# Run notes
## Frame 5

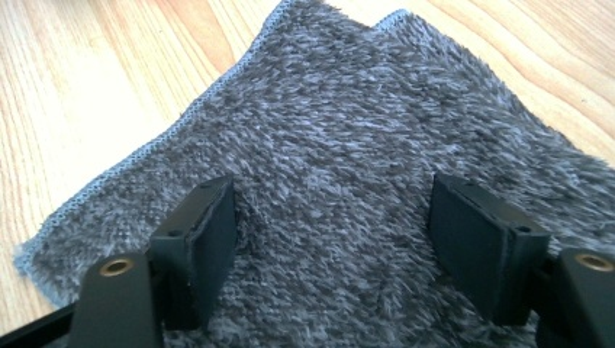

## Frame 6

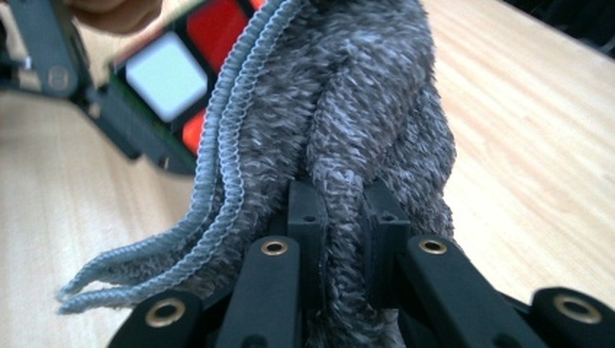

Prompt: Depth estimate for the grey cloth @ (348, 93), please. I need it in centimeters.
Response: 8.8 centimeters

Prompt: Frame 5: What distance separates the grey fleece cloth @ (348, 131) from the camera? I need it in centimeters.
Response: 10.3 centimeters

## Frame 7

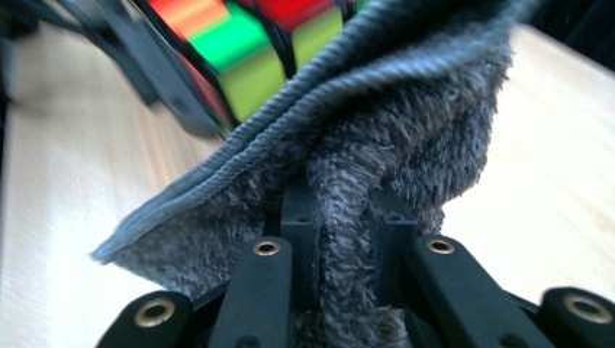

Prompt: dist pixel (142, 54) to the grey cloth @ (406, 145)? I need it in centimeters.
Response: 7.9 centimeters

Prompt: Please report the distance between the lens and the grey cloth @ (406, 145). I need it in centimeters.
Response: 8.7 centimeters

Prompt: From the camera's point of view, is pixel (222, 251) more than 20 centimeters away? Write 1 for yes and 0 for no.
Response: 0

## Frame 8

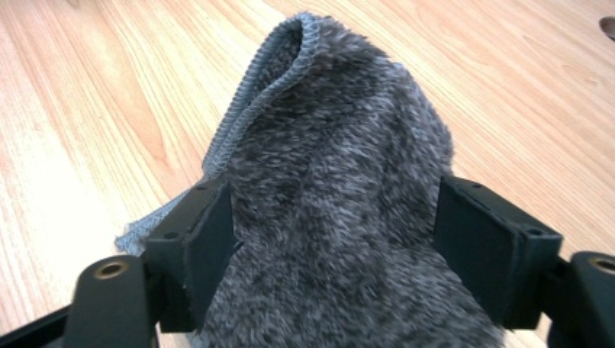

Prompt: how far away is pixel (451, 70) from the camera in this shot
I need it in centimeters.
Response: 23.1 centimeters

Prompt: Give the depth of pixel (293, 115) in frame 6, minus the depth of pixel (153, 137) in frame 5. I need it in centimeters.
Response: -2.7 centimeters

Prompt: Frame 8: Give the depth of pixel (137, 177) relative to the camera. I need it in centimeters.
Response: 15.9 centimeters

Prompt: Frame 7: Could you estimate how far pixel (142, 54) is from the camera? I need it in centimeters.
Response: 8.9 centimeters

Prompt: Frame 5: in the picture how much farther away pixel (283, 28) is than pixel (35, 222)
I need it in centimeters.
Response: 2.5 centimeters

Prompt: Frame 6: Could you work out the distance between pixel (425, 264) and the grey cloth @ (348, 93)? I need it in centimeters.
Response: 4.9 centimeters

